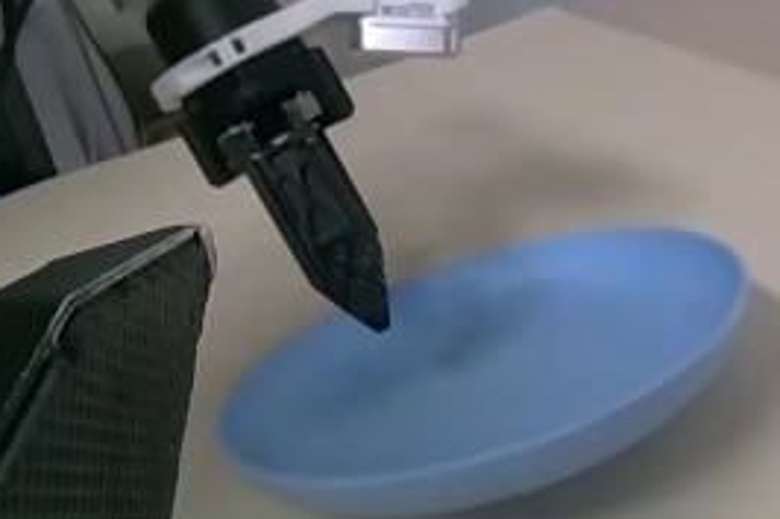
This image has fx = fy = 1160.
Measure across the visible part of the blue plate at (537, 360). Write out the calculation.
Physical size ≈ 17.9 cm
Edge pixels: (239, 469), (749, 283)
Apparent size = √((749 − 239)² + (469 − 283)²) = 543 px
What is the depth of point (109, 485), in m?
0.075
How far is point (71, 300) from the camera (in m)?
0.074
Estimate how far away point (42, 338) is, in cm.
7.0
